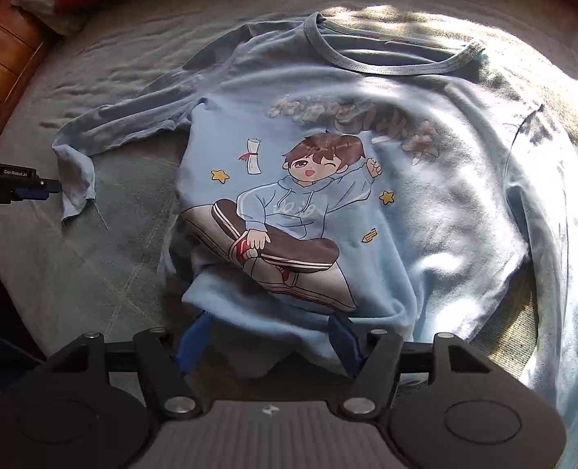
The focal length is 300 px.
Input: Check if point 62,382 is closer to camera than point 443,186. Reply YES or NO.
Output: YES
Input: which one is more distant point 422,81 or point 248,260
Output: point 422,81
Input: Give the depth of point 24,263 relative to the camera. Give it in millimeters. Leave out the unit.
Output: 376
Input: Using depth, how far is point 256,25 from point 98,411? Give it in millimeters. Leave out the unit.
Output: 427
Input: Depth to point 256,25, please. Give it in millimeters. Leave out the unit.
Output: 334
Input: Length of the straight line joining point 24,263 and point 443,186? Give it in millimeters. Leave out the unit.
Output: 600
Input: From point 248,260, how far is point 62,382? Give it in millimeters. Leave out the unit.
Output: 133
Input: How far does the camera sit from point 98,411? Give it in millimeters. Leave out the unit.
Output: 46
